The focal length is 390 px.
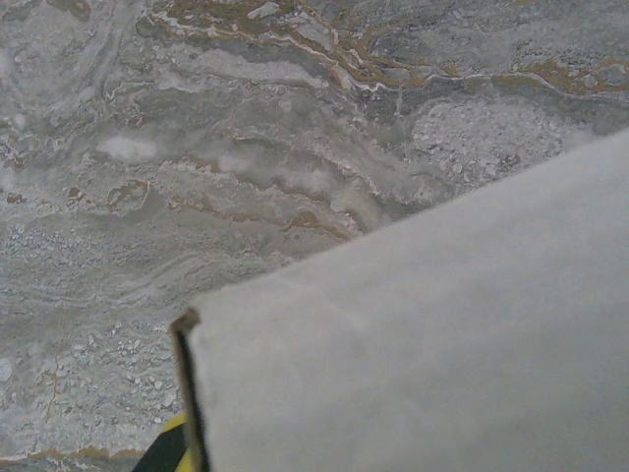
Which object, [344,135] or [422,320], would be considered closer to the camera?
[422,320]

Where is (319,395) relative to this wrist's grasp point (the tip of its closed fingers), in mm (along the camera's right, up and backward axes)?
(-1, 5, 21)

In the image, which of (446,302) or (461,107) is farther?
(461,107)

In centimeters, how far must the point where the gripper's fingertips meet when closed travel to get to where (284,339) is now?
4.3

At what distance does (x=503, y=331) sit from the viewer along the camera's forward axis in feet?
0.39

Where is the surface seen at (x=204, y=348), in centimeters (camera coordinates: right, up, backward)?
(-4.2, -4.1, -14.2)

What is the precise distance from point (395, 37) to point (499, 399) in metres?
0.15

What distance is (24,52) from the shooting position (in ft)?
0.71

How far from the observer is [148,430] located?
15.2 centimetres

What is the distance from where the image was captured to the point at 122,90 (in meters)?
0.20

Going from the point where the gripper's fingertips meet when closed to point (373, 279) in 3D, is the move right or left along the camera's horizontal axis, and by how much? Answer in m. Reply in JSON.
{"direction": "right", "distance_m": 0.018}

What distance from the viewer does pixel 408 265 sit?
136 millimetres

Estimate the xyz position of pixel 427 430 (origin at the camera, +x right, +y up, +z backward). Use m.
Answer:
(0.017, -0.031, -0.061)

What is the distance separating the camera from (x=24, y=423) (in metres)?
0.16

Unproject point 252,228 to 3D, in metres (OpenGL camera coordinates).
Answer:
(-0.029, 0.003, -0.166)

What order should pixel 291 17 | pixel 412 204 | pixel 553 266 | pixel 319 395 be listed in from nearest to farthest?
pixel 319 395 < pixel 553 266 < pixel 412 204 < pixel 291 17

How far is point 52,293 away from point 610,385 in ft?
0.71

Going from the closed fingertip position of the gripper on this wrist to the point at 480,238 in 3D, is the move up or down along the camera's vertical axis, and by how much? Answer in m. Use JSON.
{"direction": "up", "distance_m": 0.034}

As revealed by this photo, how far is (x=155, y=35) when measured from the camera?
203mm

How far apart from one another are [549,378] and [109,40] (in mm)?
254

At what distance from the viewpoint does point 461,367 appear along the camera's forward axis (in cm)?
11.7

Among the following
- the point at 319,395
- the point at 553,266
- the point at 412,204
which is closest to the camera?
the point at 319,395

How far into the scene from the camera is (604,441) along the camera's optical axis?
0.356ft

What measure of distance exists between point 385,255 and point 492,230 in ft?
0.13

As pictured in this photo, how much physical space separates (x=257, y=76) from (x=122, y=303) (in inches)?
4.79

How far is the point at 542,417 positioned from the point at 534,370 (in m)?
0.01

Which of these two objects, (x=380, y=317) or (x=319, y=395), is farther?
(x=380, y=317)
